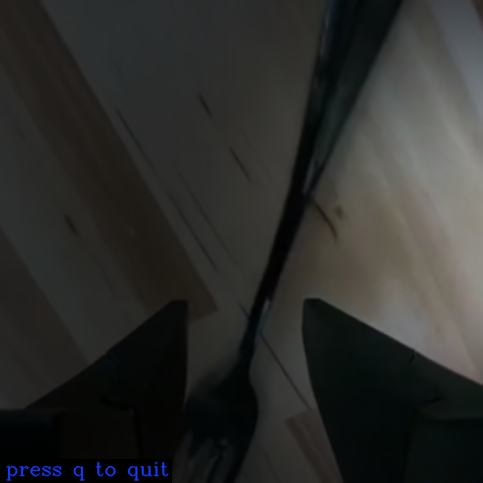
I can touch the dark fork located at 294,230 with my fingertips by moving 1.3 cm to the right, 1.9 cm up and 1.6 cm forward.
